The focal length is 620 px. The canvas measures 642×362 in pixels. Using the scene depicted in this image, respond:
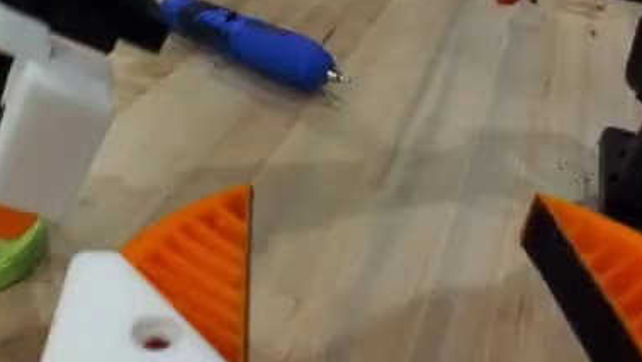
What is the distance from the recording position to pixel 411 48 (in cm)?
69.5

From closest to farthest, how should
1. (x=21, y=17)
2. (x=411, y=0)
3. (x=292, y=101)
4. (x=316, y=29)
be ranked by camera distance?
(x=21, y=17)
(x=292, y=101)
(x=316, y=29)
(x=411, y=0)

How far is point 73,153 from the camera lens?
9.87 inches

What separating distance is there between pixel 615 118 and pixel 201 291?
0.572m

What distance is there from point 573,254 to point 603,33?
70.0 cm

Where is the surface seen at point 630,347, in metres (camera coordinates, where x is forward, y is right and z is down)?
(0.161, 0.074, 0.040)

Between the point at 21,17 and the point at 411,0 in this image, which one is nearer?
the point at 21,17

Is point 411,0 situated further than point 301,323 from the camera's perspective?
Yes

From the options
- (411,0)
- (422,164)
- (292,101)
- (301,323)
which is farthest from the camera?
(411,0)

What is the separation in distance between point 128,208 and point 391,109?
269 mm

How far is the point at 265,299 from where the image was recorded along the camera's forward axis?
1.233 ft

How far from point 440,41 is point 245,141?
31.5cm

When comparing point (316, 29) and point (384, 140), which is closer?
point (384, 140)

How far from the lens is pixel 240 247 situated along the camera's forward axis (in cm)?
16.6

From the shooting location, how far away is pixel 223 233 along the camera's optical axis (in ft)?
0.551

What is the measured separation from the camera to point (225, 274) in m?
0.158

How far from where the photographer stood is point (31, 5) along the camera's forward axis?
0.225 meters

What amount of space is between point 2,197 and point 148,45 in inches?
3.58

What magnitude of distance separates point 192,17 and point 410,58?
0.233 meters

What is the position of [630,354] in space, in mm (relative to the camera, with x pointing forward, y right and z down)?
(161, 74, 42)

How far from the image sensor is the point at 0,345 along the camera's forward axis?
0.317 meters

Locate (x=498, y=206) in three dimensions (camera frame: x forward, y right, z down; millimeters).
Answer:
(487, 131, 19)

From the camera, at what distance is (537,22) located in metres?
0.798
